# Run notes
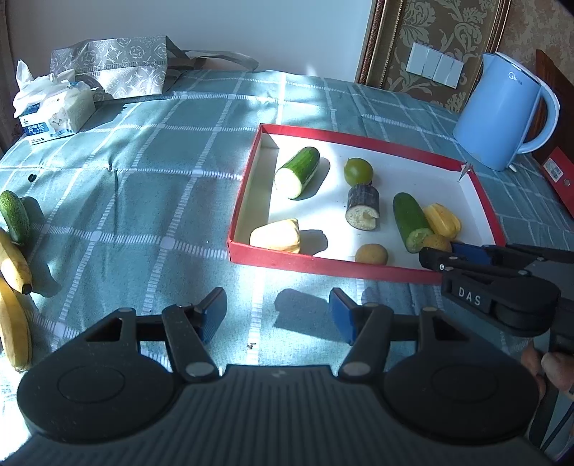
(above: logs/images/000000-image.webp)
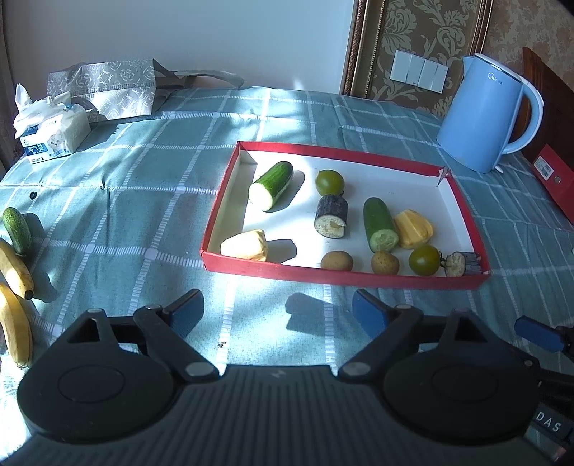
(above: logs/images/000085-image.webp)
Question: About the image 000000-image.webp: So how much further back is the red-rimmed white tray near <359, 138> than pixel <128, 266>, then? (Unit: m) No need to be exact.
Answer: 0.11 m

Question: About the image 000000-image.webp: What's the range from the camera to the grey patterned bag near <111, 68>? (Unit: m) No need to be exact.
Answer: 0.37 m

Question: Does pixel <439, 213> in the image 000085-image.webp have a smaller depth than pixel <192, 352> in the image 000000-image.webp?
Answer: No

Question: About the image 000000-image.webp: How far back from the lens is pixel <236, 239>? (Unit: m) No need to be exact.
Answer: 0.24 m

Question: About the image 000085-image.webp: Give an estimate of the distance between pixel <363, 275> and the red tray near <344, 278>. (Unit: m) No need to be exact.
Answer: 0.02 m

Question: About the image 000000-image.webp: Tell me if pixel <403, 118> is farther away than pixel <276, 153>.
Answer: Yes

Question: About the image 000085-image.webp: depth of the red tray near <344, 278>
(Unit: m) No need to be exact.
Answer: 0.24 m

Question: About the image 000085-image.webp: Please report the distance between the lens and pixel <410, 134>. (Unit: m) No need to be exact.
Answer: 0.48 m

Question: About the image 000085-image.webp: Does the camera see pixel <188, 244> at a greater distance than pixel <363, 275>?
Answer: Yes

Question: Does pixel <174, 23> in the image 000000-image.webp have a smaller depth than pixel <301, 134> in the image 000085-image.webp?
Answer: No

